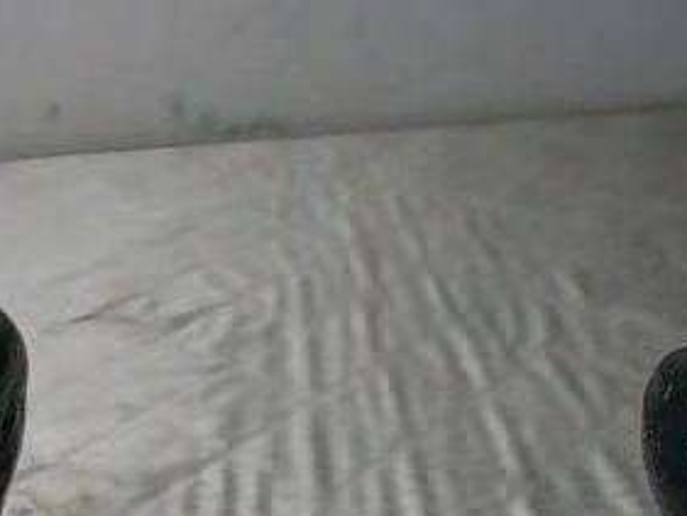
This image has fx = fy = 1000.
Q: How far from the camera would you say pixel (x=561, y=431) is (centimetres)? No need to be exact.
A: 77 centimetres.
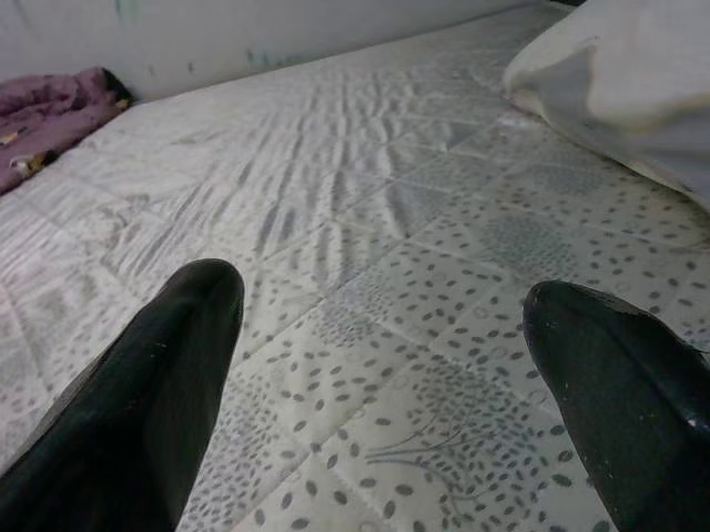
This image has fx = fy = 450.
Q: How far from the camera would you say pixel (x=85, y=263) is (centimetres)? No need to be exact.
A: 54 centimetres.
